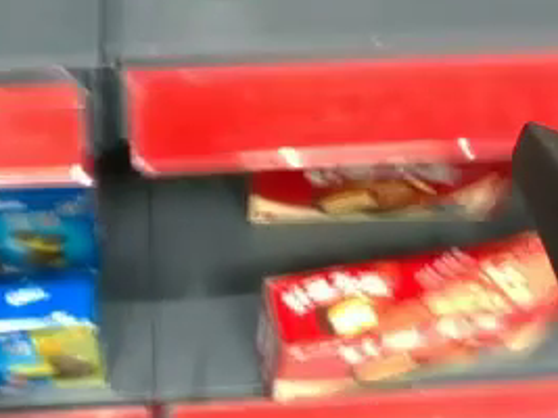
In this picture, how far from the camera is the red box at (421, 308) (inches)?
20.6 in
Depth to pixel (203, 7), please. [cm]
26.8 cm
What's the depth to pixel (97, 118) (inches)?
10.0 in
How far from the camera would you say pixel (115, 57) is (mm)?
252 mm
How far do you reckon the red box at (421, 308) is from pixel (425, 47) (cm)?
29.2 cm
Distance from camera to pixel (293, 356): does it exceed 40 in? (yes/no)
no
